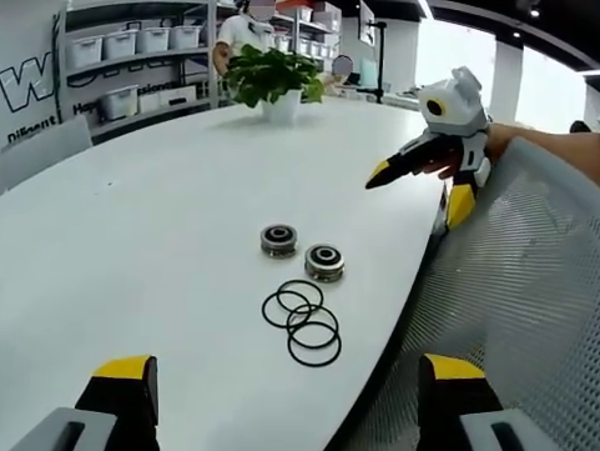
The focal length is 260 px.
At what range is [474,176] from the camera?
243 millimetres

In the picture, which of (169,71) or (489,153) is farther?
(169,71)

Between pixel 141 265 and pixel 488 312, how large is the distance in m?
0.350

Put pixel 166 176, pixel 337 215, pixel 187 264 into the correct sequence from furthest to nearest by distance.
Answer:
pixel 166 176 > pixel 337 215 > pixel 187 264

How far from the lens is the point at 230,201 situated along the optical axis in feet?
1.295

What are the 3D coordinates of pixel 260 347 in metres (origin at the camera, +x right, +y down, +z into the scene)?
(-0.032, 0.098, 0.195)

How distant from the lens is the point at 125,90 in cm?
167.4

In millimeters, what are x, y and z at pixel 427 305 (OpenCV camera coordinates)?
(131, 80, 240)

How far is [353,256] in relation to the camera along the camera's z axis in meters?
0.297

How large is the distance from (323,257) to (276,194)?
0.186 m

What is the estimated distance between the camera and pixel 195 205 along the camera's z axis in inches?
15.14

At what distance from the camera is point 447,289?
23.5cm

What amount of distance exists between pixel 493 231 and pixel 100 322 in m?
0.416

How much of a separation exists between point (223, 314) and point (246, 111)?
1.137 meters

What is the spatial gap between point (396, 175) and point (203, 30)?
9.329ft

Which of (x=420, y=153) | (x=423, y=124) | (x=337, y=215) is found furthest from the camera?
(x=423, y=124)

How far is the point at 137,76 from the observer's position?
2.018 meters

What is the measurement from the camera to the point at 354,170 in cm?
52.6

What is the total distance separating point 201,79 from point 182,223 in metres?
2.887

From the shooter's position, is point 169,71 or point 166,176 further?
point 169,71

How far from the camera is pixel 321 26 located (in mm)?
3344

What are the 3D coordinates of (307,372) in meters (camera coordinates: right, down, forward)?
(0.006, 0.111, 0.178)

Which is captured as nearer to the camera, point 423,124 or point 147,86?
point 423,124
